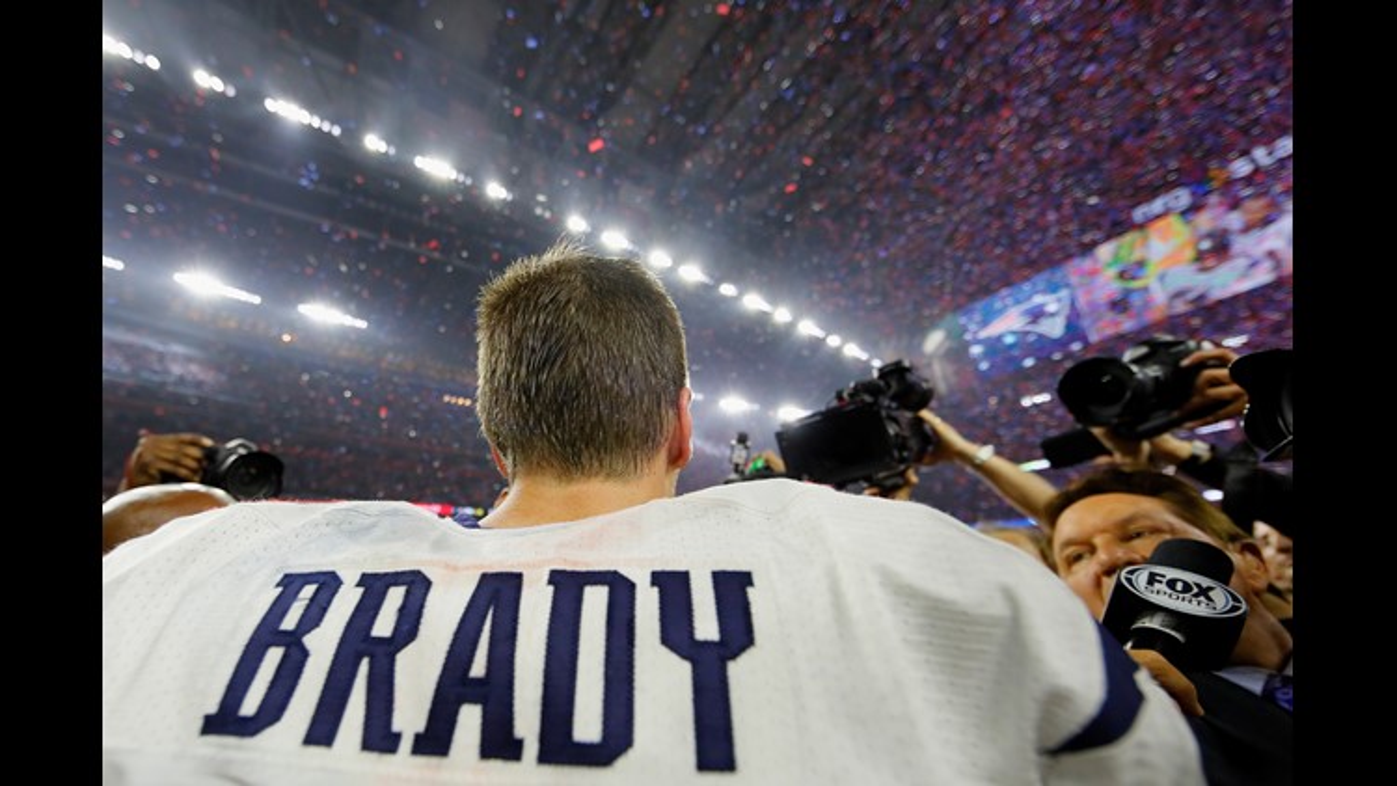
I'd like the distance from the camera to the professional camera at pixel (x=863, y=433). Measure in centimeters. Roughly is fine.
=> 110 cm.
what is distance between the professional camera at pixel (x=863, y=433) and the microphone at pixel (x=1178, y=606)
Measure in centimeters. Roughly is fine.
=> 62 cm.
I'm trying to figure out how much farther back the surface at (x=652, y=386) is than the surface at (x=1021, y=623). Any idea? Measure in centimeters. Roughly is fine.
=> 20 cm.
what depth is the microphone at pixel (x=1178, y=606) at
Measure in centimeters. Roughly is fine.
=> 49 cm.
